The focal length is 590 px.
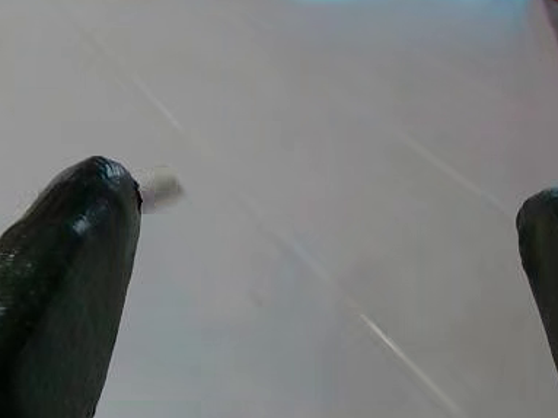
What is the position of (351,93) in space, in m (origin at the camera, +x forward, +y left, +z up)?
(0.405, -0.051, 0.080)

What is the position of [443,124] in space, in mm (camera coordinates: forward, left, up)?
(379, -107, 55)

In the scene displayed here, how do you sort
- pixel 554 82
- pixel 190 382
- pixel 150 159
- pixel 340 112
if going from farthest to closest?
pixel 554 82, pixel 340 112, pixel 150 159, pixel 190 382

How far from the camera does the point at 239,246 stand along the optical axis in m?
0.26

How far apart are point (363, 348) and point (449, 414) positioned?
37mm

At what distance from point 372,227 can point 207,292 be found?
0.09 m

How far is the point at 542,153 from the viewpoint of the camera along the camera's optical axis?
35.9 cm

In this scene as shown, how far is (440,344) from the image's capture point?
223 millimetres

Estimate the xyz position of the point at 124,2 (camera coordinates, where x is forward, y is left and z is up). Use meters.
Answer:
(0.516, 0.137, 0.183)

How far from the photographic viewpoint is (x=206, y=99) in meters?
0.38

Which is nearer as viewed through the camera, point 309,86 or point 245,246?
point 245,246

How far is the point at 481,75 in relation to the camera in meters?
0.46

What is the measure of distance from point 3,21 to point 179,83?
0.17 m

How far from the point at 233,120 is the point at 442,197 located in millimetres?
133

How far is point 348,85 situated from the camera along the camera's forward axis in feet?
1.36

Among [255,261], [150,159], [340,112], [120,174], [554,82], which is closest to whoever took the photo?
[120,174]

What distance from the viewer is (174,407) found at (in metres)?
0.19

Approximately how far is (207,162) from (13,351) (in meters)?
0.26

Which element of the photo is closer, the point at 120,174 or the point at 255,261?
the point at 120,174

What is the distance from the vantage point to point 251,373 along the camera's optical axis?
8.15 inches

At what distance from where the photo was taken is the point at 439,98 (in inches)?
16.24

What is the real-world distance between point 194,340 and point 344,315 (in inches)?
2.32

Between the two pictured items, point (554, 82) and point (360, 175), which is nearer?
point (360, 175)
